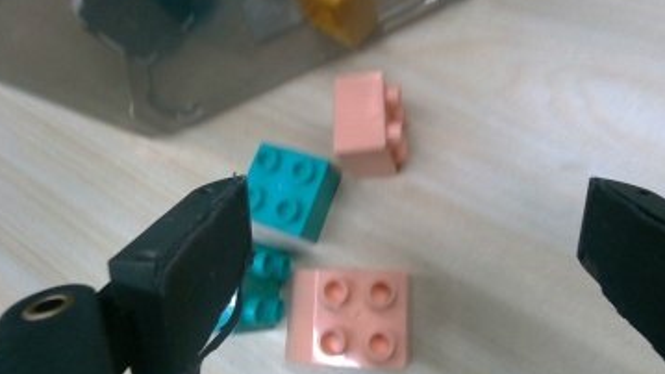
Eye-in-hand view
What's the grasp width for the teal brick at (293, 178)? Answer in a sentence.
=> I'd estimate 35 millimetres.
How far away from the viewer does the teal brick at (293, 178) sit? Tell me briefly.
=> Estimated at 155 millimetres.
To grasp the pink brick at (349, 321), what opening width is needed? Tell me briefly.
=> Around 42 millimetres, I'd say.
